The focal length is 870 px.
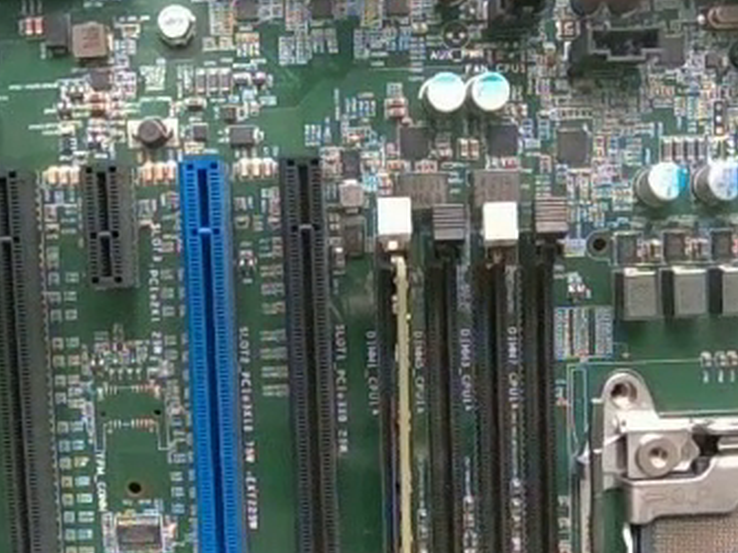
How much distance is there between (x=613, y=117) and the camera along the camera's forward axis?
0.188 metres

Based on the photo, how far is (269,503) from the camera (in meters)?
0.188

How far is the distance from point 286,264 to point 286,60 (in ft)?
0.144

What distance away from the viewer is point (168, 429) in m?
0.187

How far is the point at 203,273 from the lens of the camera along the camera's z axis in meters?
0.177

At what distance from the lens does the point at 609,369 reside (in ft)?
0.621

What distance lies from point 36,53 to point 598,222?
0.126 m

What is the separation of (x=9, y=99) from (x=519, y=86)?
10.9cm

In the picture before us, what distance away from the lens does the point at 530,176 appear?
18.8 centimetres

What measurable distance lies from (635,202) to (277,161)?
0.253 feet

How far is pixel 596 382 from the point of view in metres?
0.189

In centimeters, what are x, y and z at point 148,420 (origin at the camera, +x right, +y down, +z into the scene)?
(-4.8, 3.1, 18.7)

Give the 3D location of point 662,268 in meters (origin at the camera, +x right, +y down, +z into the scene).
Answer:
(0.063, -0.002, 0.186)

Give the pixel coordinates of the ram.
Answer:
(407, 426)

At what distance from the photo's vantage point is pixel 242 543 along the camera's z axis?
182 mm
